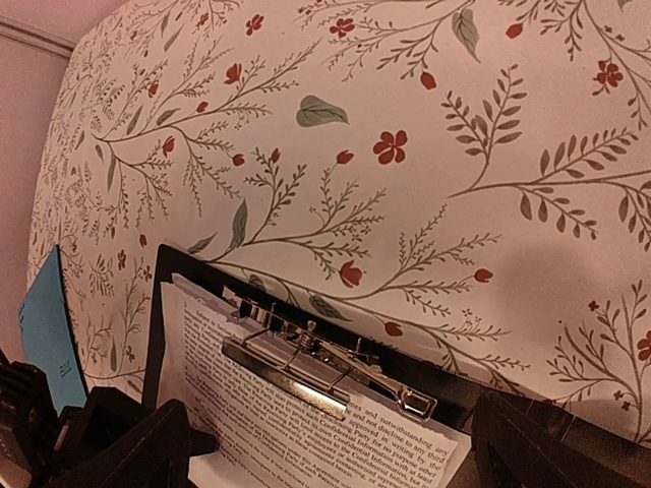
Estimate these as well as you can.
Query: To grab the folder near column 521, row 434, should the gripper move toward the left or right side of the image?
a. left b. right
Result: b
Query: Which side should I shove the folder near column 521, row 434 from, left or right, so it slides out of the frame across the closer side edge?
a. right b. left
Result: b
